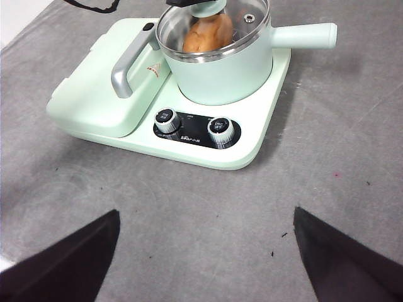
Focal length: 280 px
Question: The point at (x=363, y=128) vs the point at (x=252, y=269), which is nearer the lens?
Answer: the point at (x=252, y=269)

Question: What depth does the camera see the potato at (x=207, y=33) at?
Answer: 37.7 centimeters

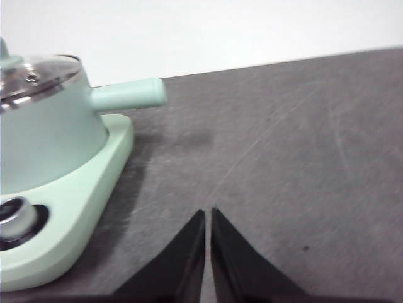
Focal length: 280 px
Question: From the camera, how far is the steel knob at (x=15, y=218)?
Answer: 22.3 centimeters

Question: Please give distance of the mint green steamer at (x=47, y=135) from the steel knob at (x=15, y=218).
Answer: 8.2 centimeters

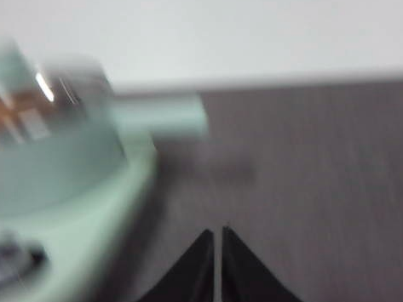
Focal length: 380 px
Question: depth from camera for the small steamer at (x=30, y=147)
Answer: 28.1 centimeters

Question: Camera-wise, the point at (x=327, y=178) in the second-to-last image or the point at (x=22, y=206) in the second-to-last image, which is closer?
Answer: the point at (x=22, y=206) in the second-to-last image

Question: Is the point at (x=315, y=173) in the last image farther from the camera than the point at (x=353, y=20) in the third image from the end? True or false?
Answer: false

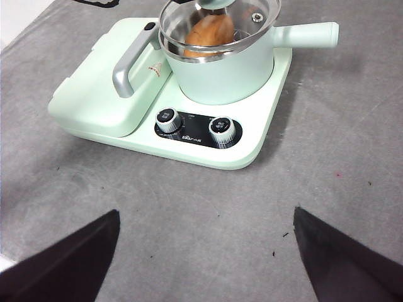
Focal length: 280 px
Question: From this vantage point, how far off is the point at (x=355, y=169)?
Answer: 36.5 centimeters

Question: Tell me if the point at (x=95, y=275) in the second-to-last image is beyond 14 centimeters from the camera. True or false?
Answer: true

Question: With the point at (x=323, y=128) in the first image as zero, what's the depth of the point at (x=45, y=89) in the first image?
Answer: 23.7 centimeters

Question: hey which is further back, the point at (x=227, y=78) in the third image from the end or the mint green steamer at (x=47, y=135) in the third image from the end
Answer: the point at (x=227, y=78) in the third image from the end

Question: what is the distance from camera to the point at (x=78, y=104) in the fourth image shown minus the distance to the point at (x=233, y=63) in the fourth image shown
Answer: 8.8 centimeters

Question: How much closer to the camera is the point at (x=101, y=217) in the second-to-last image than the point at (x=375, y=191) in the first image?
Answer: 4.8 centimeters

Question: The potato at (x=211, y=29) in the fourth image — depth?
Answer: 37.6 centimeters

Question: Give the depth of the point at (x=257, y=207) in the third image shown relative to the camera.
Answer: 37.0 centimeters

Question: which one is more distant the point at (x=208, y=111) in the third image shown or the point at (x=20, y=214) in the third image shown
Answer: the point at (x=208, y=111) in the third image shown

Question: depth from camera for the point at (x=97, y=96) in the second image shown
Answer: 30.6 centimeters

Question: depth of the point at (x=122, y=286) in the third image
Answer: 30.1 centimeters

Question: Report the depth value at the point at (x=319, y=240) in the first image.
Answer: 9.7 centimeters

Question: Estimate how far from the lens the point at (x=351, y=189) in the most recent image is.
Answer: 35.2 centimeters

